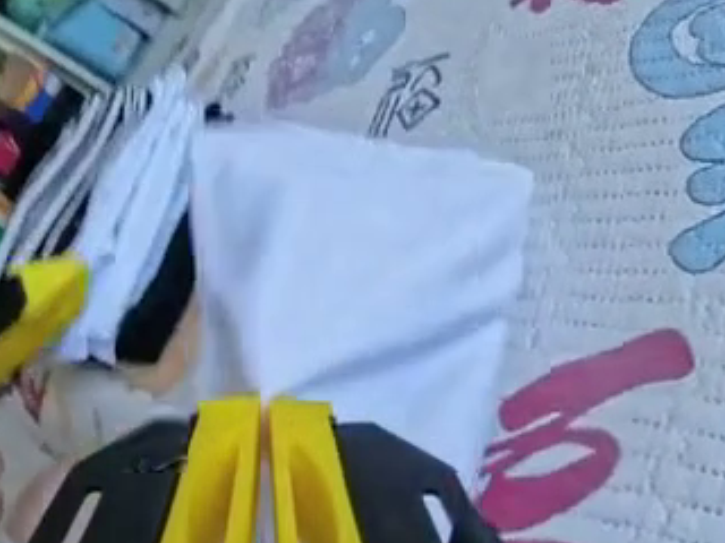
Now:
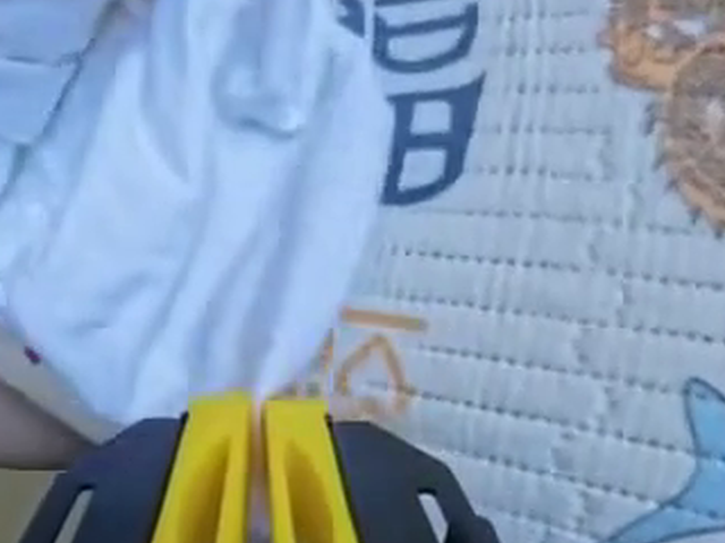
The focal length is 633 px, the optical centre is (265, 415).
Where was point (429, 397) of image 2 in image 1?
out of view
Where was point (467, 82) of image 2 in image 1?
out of view
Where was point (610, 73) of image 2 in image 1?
out of view
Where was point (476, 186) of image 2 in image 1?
out of view
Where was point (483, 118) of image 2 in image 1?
out of view
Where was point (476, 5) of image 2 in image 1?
out of view
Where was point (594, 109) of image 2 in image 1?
out of view
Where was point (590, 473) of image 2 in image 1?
out of view
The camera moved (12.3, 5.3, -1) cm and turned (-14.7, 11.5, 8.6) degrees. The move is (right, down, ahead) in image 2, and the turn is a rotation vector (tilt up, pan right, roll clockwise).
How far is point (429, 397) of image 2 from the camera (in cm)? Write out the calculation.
Match in image 1: out of view, so can't triangulate
Depth ≈ 18.8 cm
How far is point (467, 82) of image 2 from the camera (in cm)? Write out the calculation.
Match in image 1: out of view, so can't triangulate
Depth ≈ 18.5 cm
